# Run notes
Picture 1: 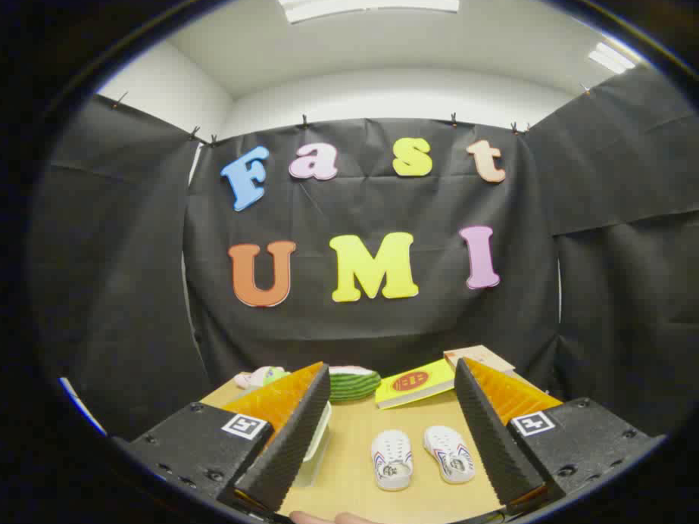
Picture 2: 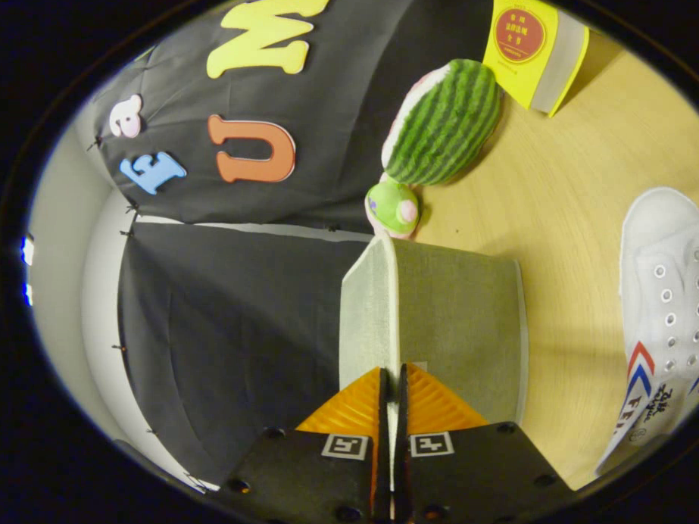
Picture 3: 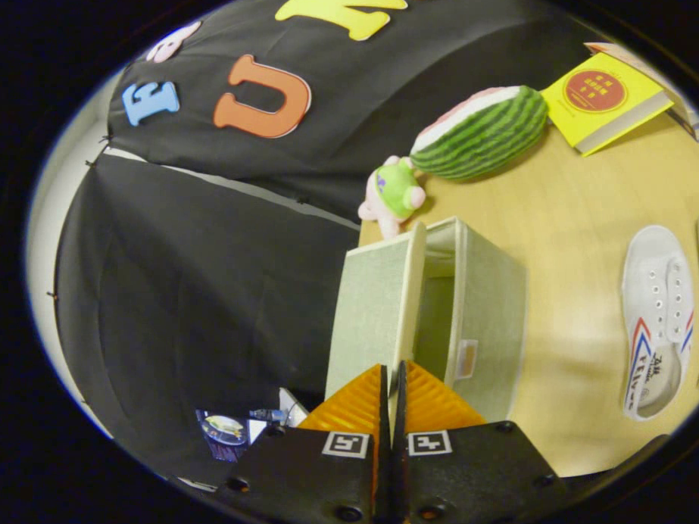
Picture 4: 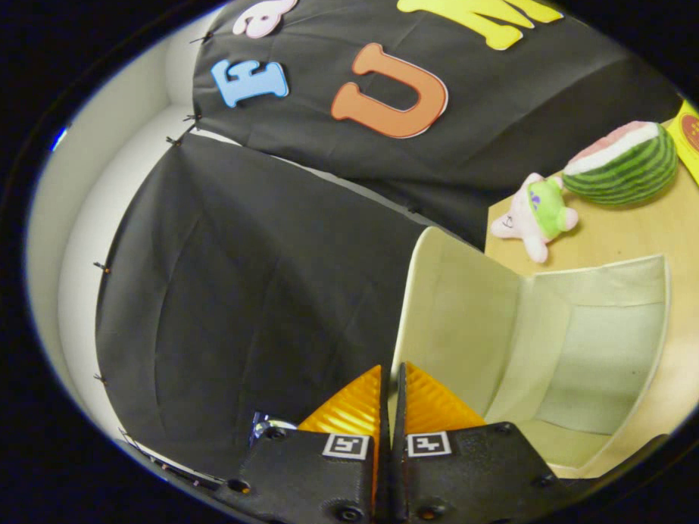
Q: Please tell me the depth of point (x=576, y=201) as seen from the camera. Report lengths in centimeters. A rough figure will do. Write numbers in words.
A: thirty-five centimetres
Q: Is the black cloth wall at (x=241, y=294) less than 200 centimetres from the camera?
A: yes
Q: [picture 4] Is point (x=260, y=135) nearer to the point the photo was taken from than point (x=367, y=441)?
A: no
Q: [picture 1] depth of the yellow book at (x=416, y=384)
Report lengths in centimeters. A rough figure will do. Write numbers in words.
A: sixty-seven centimetres
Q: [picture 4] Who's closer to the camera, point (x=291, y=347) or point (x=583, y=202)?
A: point (x=583, y=202)
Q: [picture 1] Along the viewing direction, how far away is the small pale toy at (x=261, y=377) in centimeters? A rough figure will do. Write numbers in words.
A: seventy-one centimetres
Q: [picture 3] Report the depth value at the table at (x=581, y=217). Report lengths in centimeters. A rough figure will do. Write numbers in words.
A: twenty-one centimetres
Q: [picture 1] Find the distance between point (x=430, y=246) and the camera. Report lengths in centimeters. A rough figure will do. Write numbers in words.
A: one hundred centimetres
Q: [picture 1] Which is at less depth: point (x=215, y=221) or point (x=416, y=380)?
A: point (x=416, y=380)
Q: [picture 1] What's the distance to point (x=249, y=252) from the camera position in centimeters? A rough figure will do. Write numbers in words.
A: one hundred five centimetres
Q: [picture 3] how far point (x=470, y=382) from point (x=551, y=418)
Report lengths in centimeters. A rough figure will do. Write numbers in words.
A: sixteen centimetres
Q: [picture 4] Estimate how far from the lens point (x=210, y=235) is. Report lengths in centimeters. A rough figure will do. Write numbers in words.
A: seventy-six centimetres
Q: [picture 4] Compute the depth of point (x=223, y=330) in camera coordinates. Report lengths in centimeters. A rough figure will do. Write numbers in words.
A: sixty-nine centimetres
